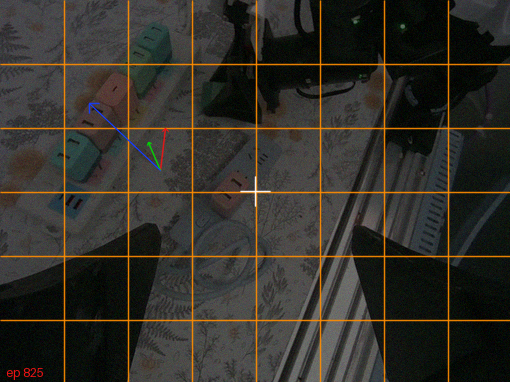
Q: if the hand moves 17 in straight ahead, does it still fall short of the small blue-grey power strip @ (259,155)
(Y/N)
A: N
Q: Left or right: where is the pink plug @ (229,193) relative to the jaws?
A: left
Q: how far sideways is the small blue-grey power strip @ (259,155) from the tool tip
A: right: 0.2 in
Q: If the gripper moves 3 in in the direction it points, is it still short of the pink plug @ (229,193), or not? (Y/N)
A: Y
